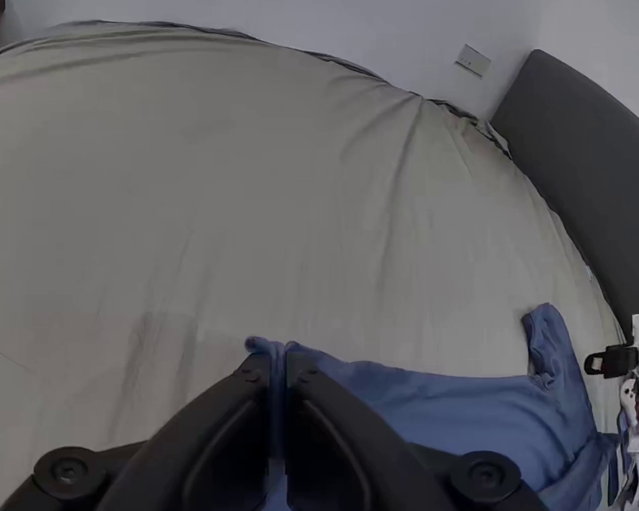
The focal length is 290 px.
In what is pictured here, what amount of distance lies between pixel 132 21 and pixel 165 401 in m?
1.191

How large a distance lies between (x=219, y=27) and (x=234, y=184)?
2.822ft

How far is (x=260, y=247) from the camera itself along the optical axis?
11.96 inches

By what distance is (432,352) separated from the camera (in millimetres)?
305

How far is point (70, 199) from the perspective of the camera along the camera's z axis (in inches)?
9.36

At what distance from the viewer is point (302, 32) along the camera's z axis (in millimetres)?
838

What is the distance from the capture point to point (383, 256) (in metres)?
0.366

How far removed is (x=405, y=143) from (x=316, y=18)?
0.627 meters

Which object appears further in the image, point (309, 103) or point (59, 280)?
point (309, 103)

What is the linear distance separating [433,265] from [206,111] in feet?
1.428

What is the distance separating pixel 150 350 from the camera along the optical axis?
200 millimetres

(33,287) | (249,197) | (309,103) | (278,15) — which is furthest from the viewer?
(278,15)

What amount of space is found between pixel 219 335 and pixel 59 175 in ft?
0.919

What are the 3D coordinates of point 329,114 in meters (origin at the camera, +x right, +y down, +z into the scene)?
(0.028, -0.303, 0.580)

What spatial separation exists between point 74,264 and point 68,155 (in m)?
0.181

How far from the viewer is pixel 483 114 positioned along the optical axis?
1.184 m

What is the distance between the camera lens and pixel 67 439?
130 mm

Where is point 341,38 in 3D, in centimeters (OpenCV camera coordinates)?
(10.7, -79.0, 87.3)

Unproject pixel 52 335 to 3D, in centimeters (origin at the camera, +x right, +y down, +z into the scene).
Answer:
(-21.4, 7.3, 16.5)

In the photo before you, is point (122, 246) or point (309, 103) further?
point (309, 103)

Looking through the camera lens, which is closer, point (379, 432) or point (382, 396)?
point (379, 432)

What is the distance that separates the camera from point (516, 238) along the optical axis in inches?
22.30

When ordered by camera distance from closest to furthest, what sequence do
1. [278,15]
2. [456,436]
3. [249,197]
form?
[456,436], [249,197], [278,15]
